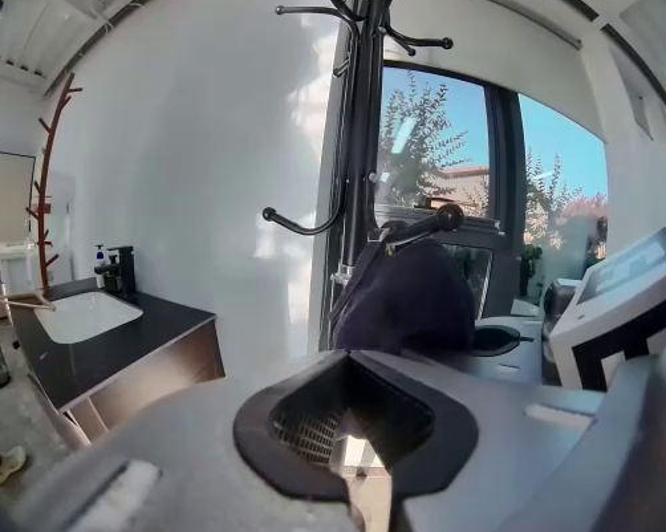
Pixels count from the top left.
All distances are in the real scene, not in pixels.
distance between the spot at (170, 191) and the spot at (272, 358)	610 millimetres.
deeper object, the spot at (502, 114) vs the spot at (315, 118)	The spot at (502, 114).
the spot at (311, 384) camera range	78 millimetres.
depth at the spot at (170, 191)	513 millimetres.
the spot at (272, 358) z distance from camera	568 millimetres.
